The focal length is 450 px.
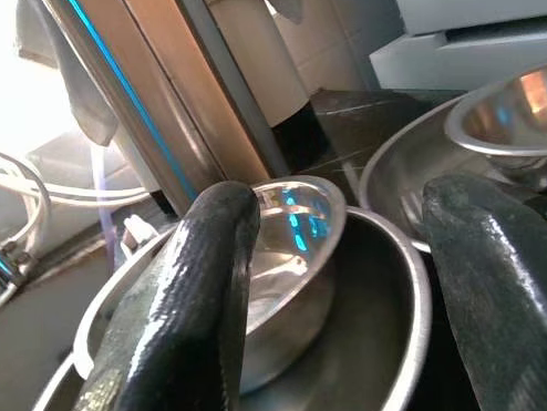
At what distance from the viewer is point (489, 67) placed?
35.9cm

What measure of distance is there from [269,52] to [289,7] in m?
0.07

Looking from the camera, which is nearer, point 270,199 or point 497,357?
point 497,357

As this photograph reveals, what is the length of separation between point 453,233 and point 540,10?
310 mm

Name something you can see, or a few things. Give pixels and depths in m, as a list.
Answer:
- small bowl (289, 243): 0.232 m

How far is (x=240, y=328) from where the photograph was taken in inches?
2.87

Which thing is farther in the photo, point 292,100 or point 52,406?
point 292,100

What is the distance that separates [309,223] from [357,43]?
46.3 cm

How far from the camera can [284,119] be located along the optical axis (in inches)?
17.51

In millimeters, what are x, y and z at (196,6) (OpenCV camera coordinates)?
(-56, -146, 313)

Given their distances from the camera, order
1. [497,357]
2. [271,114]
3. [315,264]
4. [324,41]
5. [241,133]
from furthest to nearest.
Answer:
[324,41] → [271,114] → [241,133] → [315,264] → [497,357]

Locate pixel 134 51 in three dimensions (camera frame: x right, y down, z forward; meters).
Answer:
(-0.101, -0.112, 0.313)

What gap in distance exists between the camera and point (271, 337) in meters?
0.18

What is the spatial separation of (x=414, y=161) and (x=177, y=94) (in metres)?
0.18

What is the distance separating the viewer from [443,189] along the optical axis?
9.0cm

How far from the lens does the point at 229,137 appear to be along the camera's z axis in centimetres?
34.7

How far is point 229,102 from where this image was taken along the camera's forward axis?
1.120 ft

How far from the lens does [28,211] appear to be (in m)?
0.51
